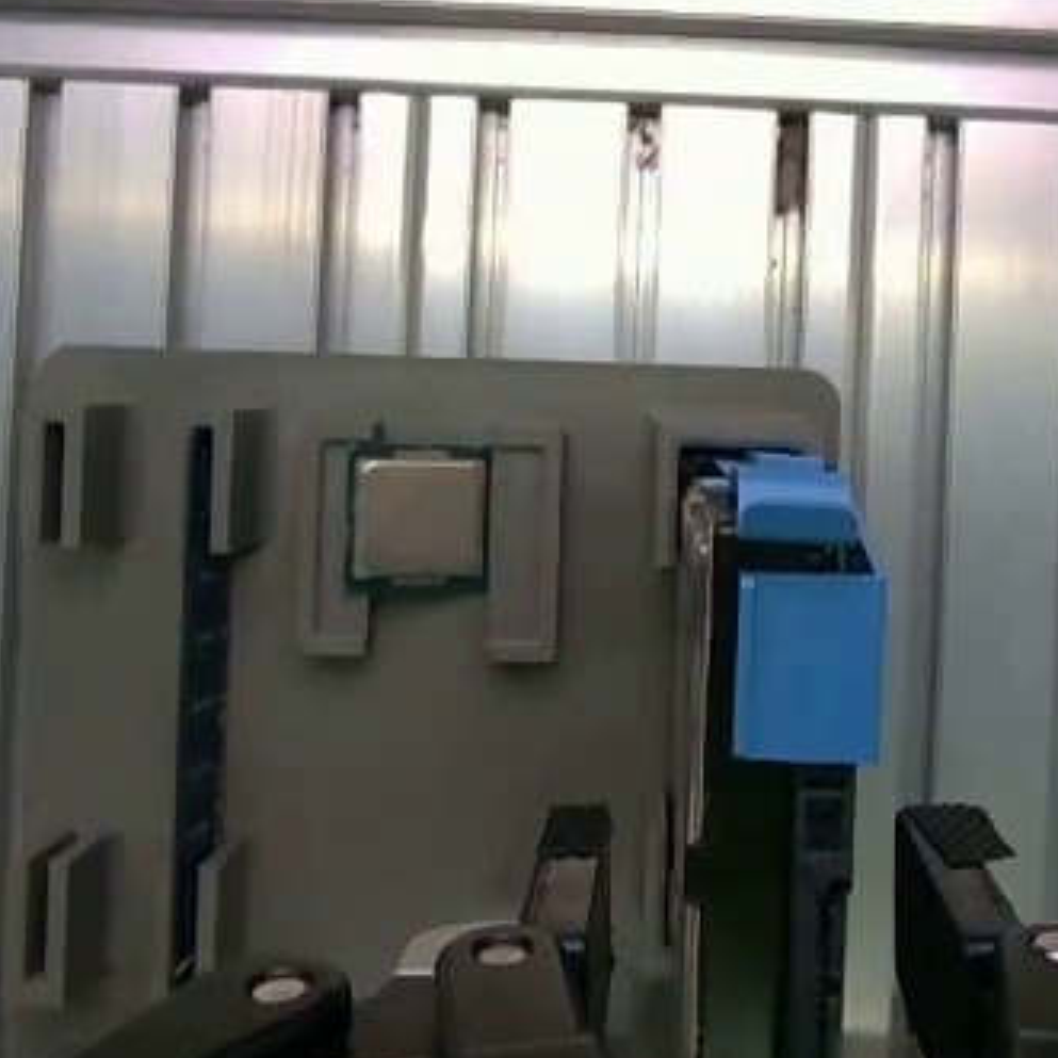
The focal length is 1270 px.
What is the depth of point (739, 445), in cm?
32.4
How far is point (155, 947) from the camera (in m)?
0.316
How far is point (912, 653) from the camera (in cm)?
33.9
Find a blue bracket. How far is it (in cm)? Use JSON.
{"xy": [810, 628], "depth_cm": 17.7}
